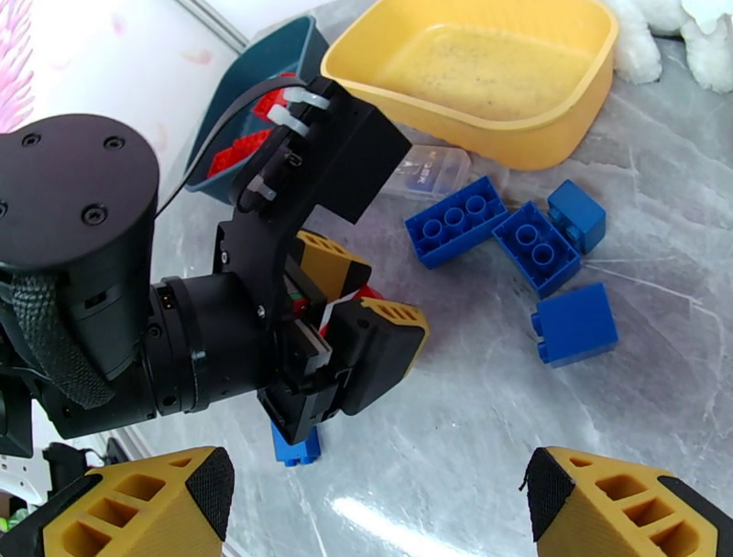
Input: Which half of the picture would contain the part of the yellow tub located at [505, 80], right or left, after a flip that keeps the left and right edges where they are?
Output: right
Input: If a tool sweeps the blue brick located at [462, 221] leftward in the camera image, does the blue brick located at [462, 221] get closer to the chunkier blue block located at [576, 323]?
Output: no
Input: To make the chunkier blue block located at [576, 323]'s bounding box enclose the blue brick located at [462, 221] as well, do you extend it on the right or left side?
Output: left
